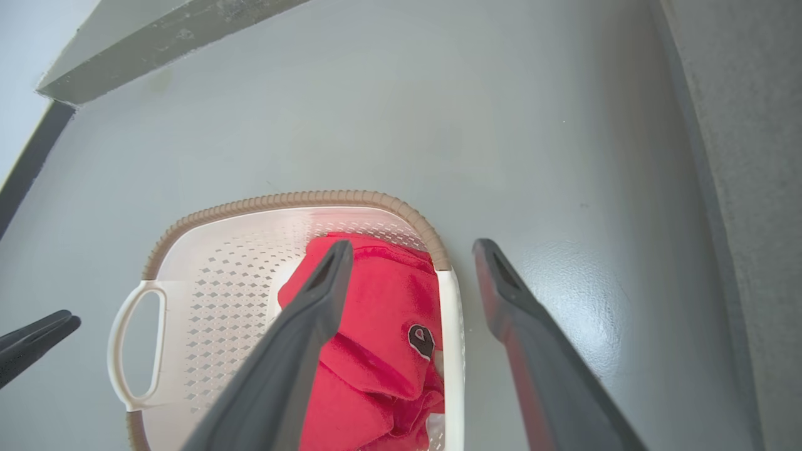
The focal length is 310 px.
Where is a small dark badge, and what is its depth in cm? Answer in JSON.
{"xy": [421, 339], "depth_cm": 23.3}
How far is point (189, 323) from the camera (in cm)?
29.2
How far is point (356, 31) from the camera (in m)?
0.434
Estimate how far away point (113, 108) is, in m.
0.675
